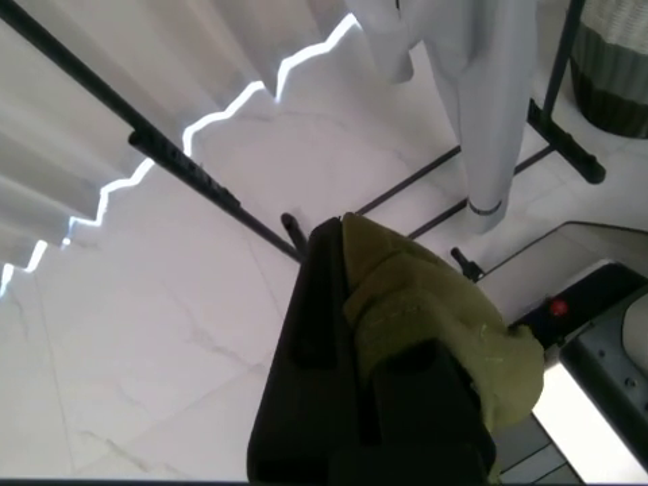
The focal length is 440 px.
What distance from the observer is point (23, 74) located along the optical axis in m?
1.101

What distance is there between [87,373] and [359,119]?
46.32 inches

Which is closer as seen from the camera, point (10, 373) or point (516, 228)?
point (516, 228)

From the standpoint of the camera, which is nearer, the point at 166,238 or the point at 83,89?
the point at 83,89

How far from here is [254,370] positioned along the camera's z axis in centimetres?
120.6

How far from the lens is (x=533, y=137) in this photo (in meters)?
1.194

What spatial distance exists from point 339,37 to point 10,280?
4.852 ft

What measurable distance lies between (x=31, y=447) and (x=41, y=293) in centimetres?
50.7

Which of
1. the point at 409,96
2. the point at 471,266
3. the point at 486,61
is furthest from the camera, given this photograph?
the point at 409,96

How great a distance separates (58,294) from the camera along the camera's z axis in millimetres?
1489

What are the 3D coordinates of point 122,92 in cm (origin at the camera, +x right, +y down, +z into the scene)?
(-59.7, -44.5, 126.9)

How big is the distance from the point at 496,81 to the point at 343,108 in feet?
2.726

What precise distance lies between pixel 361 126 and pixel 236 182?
1.425 ft

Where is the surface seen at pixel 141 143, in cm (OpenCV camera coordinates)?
(-24.8, -13.5, 58.5)

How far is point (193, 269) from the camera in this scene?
1.366 meters

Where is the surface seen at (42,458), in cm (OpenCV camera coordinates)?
(-87.4, 66.9, 130.9)

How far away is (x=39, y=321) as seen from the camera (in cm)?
147.6

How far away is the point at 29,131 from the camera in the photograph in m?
1.239

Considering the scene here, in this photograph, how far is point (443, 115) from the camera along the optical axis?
1286 mm

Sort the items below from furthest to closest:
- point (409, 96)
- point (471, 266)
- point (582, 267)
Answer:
point (409, 96) → point (471, 266) → point (582, 267)

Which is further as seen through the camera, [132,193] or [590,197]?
[132,193]

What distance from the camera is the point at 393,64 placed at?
2.392ft

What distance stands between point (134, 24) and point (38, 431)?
1.268 m
